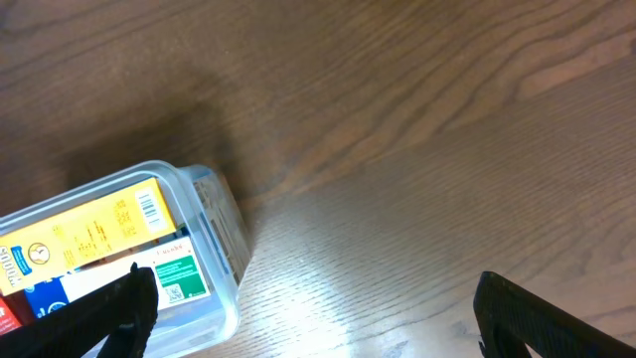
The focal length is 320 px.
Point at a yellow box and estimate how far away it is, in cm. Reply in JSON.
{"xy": [124, 219], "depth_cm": 21.9}
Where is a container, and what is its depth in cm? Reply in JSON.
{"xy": [197, 323], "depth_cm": 25.8}
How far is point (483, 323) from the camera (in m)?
0.09
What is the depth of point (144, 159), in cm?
30.0
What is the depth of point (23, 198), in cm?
30.7
